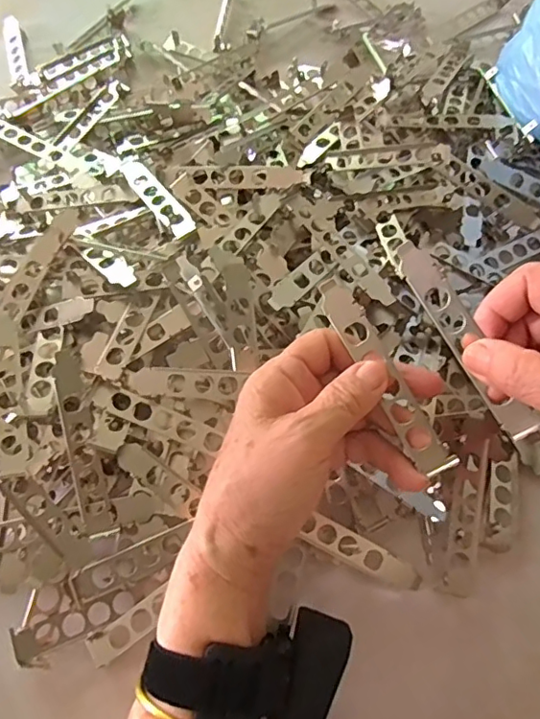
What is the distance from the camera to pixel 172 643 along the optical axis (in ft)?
0.855

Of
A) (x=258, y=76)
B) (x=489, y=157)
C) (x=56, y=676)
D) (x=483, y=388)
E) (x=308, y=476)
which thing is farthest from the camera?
(x=258, y=76)

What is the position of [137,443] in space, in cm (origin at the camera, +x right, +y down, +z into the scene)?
(-8.8, 5.6, 35.4)

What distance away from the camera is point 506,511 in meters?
0.363

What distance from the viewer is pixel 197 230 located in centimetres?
40.6

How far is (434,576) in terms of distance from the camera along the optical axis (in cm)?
35.1

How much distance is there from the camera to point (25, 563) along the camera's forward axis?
337 mm

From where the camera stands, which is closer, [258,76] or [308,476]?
[308,476]

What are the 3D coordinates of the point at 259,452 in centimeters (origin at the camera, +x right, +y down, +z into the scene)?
(-0.5, 4.5, 26.3)

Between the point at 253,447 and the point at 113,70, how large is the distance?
464 millimetres

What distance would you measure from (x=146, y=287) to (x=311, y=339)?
14.5 cm

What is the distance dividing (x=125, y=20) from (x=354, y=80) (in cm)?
27.1

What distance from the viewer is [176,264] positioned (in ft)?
1.192

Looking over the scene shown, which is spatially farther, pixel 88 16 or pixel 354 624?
pixel 88 16

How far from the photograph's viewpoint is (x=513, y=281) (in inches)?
10.85

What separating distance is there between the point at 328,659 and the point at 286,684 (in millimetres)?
27

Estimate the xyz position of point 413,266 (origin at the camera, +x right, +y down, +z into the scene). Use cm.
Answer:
(8.0, -5.2, 30.0)

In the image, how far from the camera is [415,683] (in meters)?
0.335

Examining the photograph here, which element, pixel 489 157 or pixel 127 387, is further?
pixel 489 157

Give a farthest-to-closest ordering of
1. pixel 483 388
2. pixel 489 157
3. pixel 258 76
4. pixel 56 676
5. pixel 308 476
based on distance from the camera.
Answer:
1. pixel 258 76
2. pixel 489 157
3. pixel 56 676
4. pixel 483 388
5. pixel 308 476

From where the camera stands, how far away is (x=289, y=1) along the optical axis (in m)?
0.604

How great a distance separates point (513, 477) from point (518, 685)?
12.6 cm

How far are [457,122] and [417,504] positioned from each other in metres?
0.345
